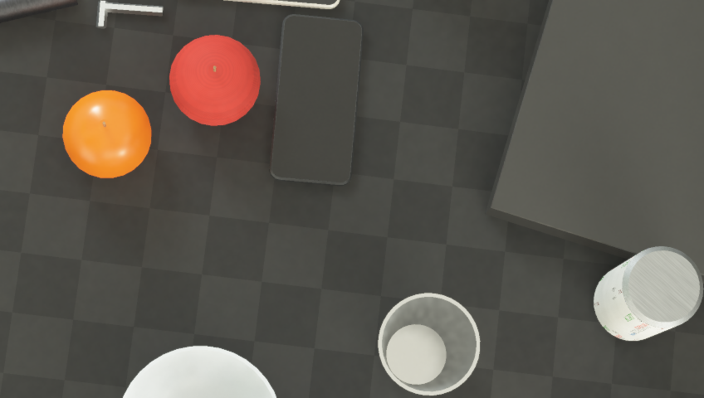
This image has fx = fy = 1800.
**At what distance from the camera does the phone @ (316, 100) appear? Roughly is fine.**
5ft.

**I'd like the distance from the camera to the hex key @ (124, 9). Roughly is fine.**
5ft.

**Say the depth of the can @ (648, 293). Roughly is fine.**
5ft.

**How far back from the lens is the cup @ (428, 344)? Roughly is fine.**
5ft.

